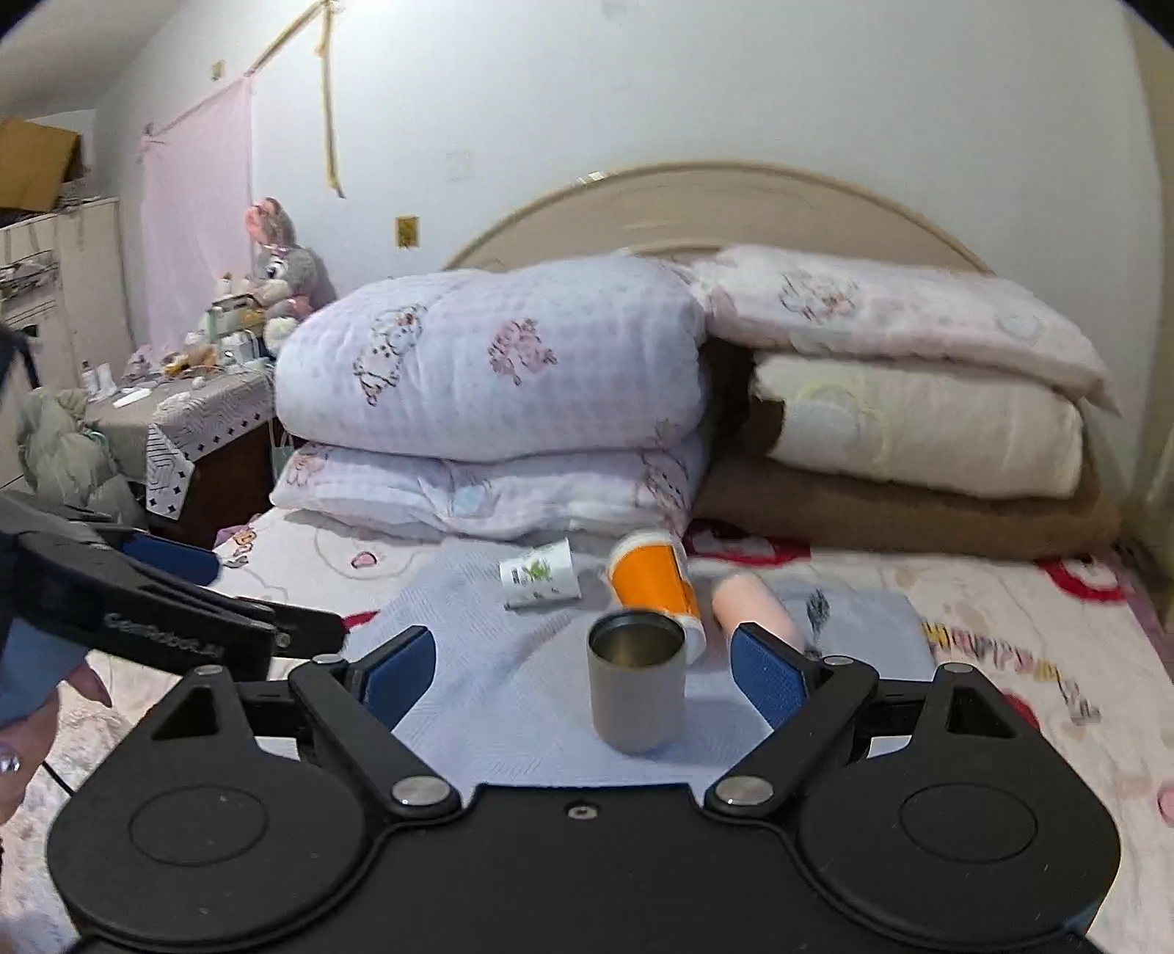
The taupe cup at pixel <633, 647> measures 0.070 meters across.
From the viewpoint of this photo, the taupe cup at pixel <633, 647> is 0.416 meters away.
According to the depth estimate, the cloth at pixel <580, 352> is 0.580 meters from the camera.
